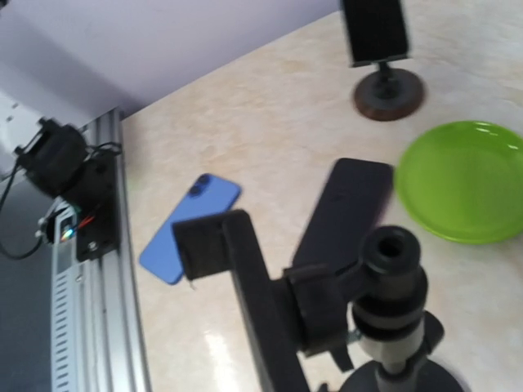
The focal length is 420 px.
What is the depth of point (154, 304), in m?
0.46
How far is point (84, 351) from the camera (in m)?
0.45
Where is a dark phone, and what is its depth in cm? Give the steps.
Location: (377, 30)
Endpoints: (348, 33), (405, 24)
Size in pixels = sqrt((405 - 348)^2 + (33 - 24)^2) = 58 px
True size ≈ 6.4 cm
Distance from the camera = focal length * true size / size in pixels = 420 * 6.4 / 58 = 46.3 cm
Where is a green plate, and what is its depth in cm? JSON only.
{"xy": [458, 179], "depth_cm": 40.5}
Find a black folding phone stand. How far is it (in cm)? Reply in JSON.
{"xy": [295, 312], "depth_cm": 11.4}
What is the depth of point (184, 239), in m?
0.13
